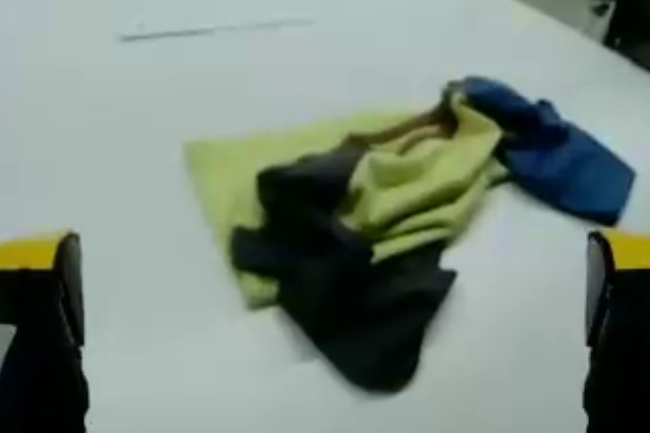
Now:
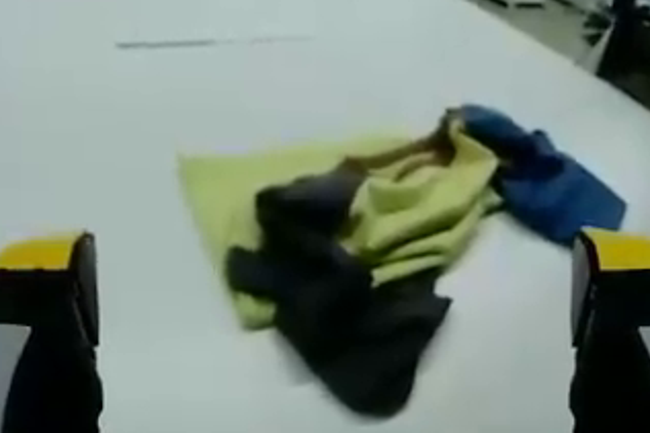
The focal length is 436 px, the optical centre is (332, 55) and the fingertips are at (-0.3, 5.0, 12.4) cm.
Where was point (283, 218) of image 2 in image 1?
[285, 197]
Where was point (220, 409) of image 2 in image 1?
[224, 388]
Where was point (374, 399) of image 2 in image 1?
[378, 375]
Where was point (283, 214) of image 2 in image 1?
[285, 193]
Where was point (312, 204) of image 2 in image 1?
[312, 181]
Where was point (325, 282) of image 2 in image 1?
[326, 258]
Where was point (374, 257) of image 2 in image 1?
[376, 232]
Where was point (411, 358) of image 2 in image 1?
[416, 332]
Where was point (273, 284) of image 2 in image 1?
[276, 262]
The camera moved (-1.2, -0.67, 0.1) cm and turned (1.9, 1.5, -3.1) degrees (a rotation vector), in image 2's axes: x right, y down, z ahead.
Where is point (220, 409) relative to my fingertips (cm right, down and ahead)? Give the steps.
Same point in image 1: (224, 388)
Lens distortion: noticeable, but triangulation still works here
With the camera's turn undone = (224, 388) rotated by (-1.9, -1.5, 3.1) degrees = (190, 407)
Disparity in x = 190 - 220 = -30 px
Pixels from centre = 190 - 332 = -142 px
Depth = (focal length * move right - pixels from centre * move ahead) / disparity = (436 * (-1.2) - (-142) * 0.1) / (-30) = (-523.2 - (-14.2)) / (-30) = -509 / (-30) = 17.0 cm
Right of the camera: about -6.0 cm
Down from the camera: about 19.0 cm
Offset = (right, down, depth) - fingertips = (-6.0, 19.0, 17.0) - (-0.3, 5.0, 12.4) = (-5.7, 14.0, 4.6) cm
Between the fingers? no
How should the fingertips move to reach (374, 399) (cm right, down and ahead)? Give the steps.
Same point in image 1: (378, 375)
Lens distortion: too large to triangulate
Depth by eye: about 17.5 cm
Right of the camera: about 2.2 cm
Down from the camera: about 18.0 cm
Offset = (right, down, depth) - fingertips = (2.2, 18.0, 17.5) - (-0.3, 5.0, 12.4) = (2.5, 13.0, 5.1) cm
Between the fingers? no
